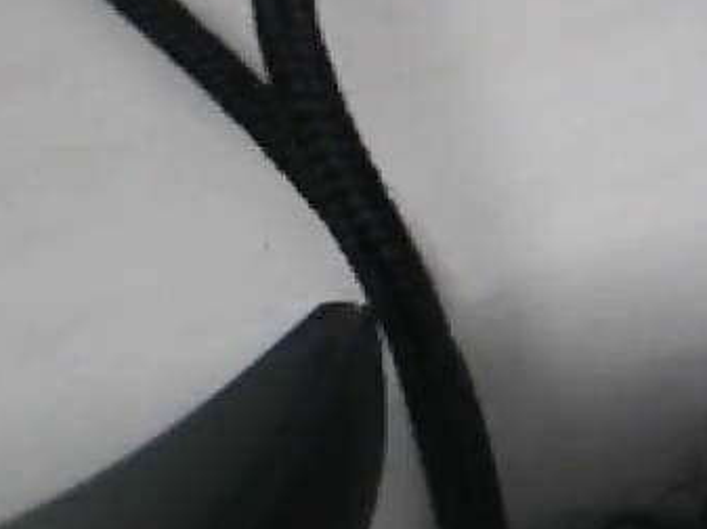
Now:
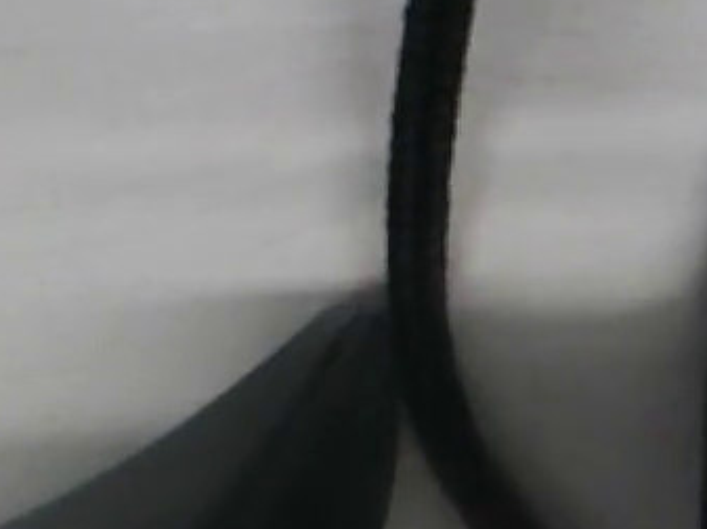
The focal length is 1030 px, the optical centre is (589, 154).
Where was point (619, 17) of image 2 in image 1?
out of view
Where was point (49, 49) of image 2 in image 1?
out of view
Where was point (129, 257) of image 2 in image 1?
out of view
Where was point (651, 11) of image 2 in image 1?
out of view
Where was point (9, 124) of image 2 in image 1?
out of view
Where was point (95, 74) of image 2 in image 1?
out of view
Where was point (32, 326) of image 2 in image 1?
out of view
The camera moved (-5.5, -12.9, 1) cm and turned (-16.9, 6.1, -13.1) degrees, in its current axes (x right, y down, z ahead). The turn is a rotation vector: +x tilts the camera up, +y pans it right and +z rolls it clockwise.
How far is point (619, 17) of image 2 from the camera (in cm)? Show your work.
Match in image 1: out of view, so can't triangulate
Depth by eye: about 11.9 cm
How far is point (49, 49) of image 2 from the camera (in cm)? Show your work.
Match in image 1: out of view, so can't triangulate
Depth by eye: about 11.9 cm
